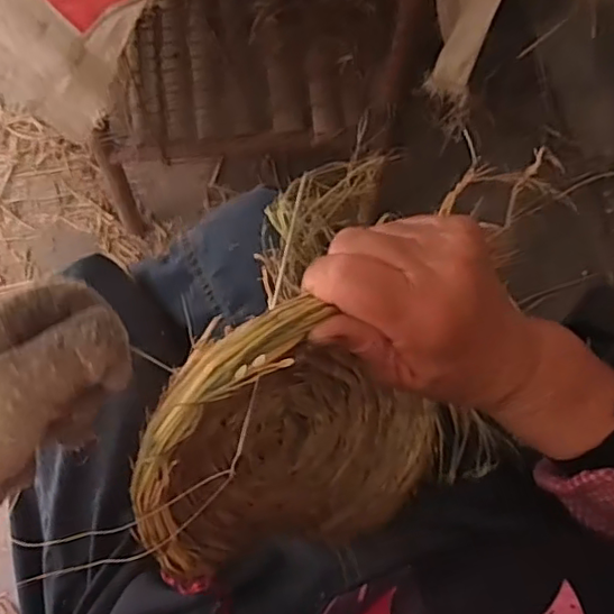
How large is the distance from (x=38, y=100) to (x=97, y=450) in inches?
17.92

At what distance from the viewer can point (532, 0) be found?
3.503 ft

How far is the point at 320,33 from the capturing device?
877 mm

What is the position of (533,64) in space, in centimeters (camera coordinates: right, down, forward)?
(34.2, -35.0, 112.3)

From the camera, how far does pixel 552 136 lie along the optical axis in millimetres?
1034

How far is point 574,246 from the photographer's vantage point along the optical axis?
1.011 meters

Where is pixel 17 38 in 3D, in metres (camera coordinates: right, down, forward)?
(-0.276, -0.241, 0.664)

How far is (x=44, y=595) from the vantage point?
383 mm

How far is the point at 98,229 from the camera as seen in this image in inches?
38.81

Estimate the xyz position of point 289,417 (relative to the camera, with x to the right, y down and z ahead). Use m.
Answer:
(-0.011, 0.066, 0.365)

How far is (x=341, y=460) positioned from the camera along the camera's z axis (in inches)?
15.22

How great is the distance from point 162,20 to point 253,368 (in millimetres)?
739

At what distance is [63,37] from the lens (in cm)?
66.1

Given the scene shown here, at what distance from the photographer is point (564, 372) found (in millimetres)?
327

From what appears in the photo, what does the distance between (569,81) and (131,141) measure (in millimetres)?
658
